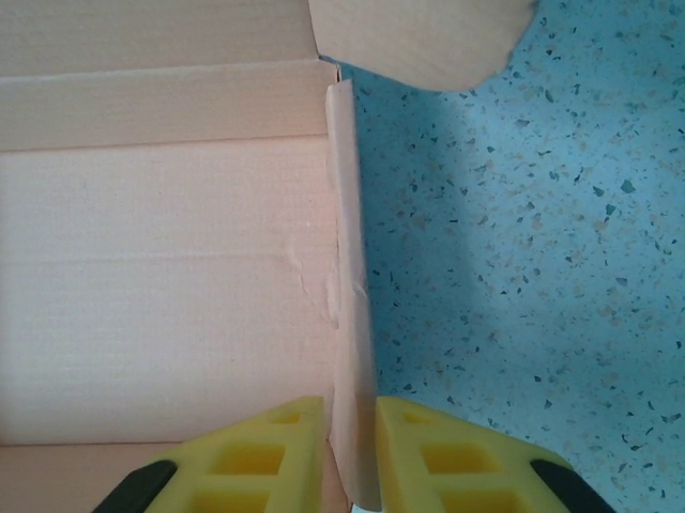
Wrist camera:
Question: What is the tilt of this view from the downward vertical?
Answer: 5°

